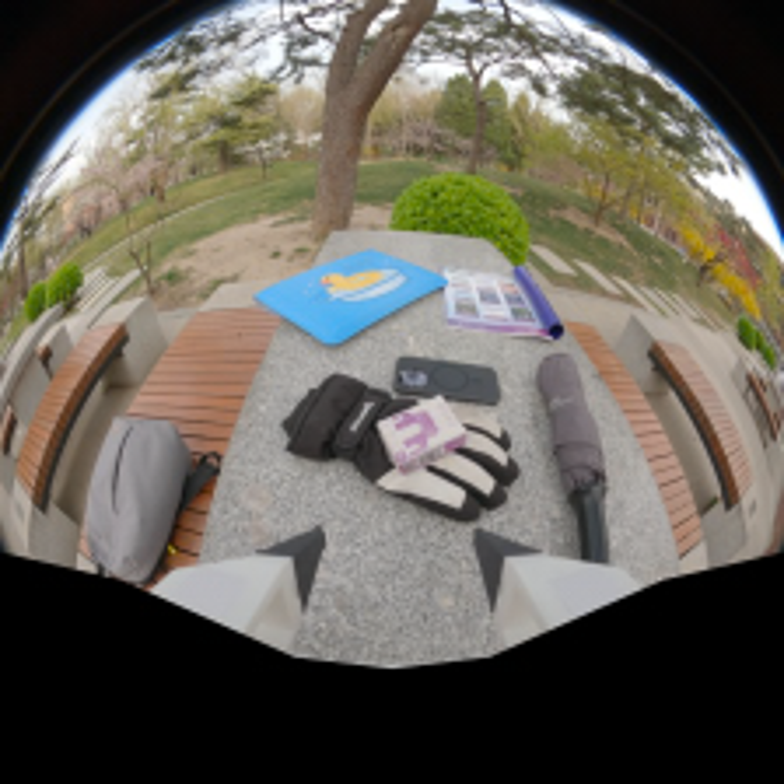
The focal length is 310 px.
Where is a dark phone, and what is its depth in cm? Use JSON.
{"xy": [446, 379], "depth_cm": 41.6}
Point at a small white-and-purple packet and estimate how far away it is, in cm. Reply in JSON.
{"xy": [418, 432], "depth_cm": 29.2}
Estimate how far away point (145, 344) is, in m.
1.420
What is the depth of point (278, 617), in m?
0.073
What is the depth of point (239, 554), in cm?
24.0
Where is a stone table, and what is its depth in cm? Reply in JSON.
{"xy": [334, 603], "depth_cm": 21.6}
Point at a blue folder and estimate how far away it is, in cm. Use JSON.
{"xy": [351, 292], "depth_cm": 55.0}
